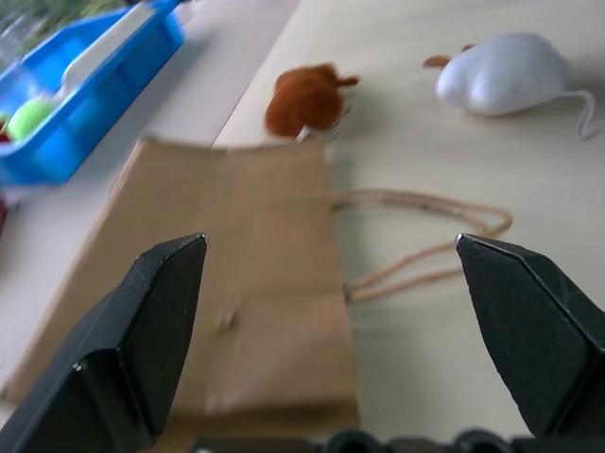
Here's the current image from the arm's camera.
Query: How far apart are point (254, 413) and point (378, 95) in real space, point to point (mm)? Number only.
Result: 280
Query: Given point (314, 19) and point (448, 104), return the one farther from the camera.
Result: point (314, 19)
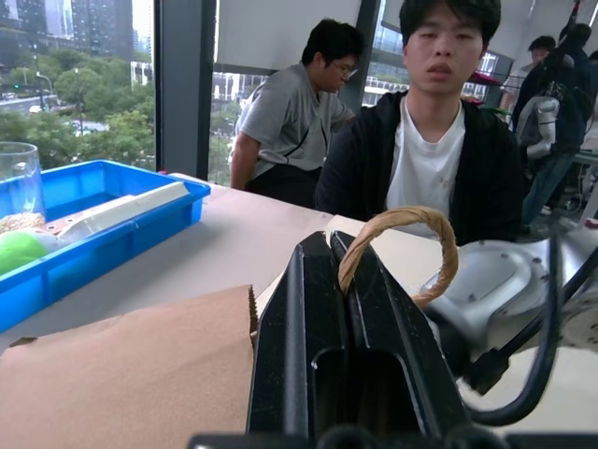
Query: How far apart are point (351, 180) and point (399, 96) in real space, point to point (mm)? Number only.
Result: 234
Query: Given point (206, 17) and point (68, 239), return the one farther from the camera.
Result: point (206, 17)
